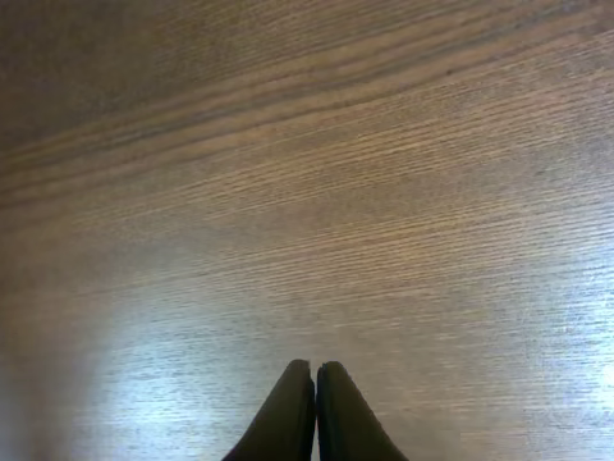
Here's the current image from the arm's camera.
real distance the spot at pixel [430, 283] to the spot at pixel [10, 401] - 35.1 cm
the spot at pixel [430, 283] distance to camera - 22.2 cm
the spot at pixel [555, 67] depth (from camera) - 18.1 cm
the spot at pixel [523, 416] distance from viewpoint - 22.6 cm
